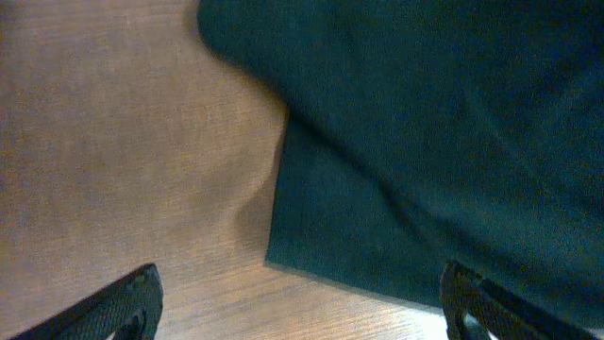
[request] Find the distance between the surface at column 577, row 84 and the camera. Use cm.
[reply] approximately 18.8 centimetres
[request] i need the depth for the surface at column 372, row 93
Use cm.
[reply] approximately 17.6 centimetres
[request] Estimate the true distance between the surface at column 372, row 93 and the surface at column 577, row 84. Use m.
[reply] approximately 0.132 metres
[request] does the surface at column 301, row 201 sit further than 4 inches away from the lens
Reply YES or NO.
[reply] YES
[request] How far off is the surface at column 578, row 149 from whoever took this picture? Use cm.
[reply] approximately 18.4 centimetres
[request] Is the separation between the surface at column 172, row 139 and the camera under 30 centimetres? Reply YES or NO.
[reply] YES
